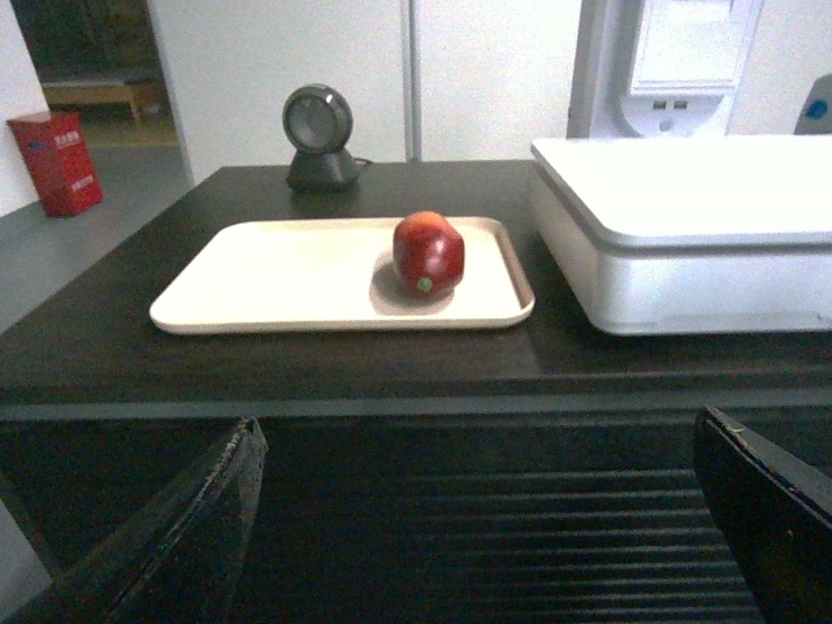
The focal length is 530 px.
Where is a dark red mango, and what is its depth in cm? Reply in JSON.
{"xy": [428, 254], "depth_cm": 40.5}
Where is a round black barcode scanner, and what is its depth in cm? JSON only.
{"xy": [321, 137], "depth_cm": 70.1}
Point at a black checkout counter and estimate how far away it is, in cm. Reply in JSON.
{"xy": [196, 358], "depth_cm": 37.3}
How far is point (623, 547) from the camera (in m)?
0.413
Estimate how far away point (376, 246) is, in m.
0.536
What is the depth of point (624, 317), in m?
0.346
